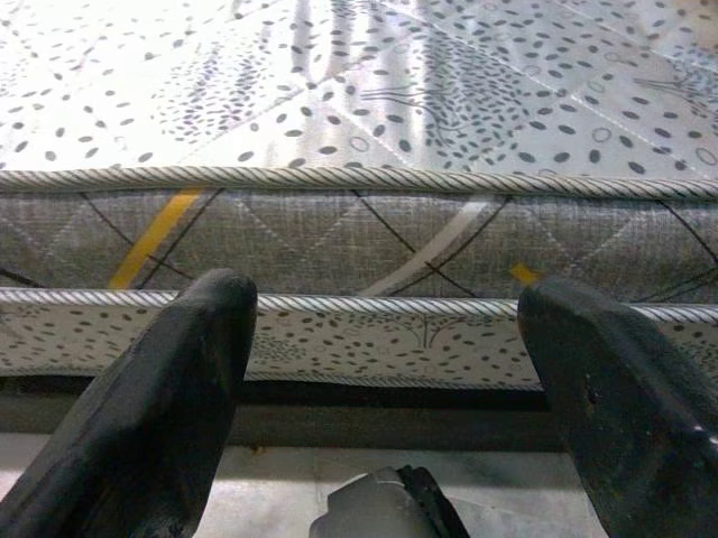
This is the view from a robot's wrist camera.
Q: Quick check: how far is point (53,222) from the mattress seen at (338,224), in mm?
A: I get 146 millimetres.
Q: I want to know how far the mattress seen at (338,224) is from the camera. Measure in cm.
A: Approximately 21.7 centimetres.
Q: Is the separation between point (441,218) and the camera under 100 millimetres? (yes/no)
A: No
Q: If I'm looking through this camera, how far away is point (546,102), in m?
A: Around 0.230 metres.
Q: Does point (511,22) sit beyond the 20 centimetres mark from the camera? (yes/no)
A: Yes
